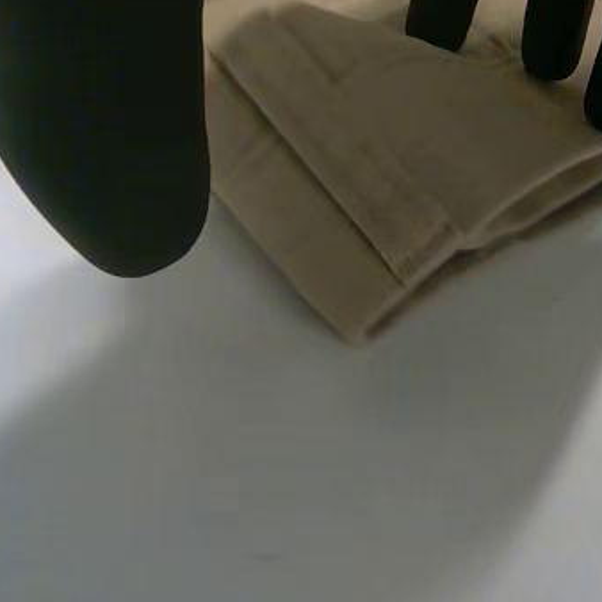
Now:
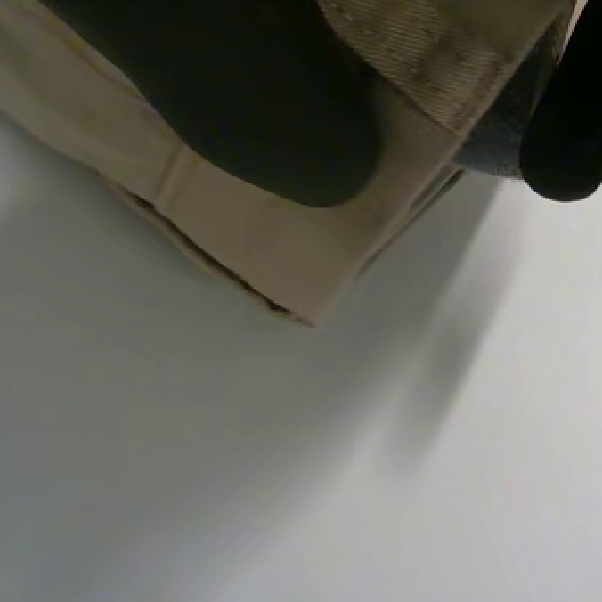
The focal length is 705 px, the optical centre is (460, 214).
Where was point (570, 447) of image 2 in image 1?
out of view
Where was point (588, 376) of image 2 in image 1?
out of view
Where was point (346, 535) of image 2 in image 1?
out of view
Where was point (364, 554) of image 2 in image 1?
out of view
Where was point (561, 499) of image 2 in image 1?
out of view
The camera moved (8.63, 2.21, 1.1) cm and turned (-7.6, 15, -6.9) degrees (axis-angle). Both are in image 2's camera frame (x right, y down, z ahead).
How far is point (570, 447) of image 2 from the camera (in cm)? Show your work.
Same point in image 1: out of view, so can't triangulate
Depth by eye ≈ 25.0 cm
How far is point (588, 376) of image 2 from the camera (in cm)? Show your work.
Same point in image 1: out of view, so can't triangulate
Depth by eye ≈ 27.2 cm
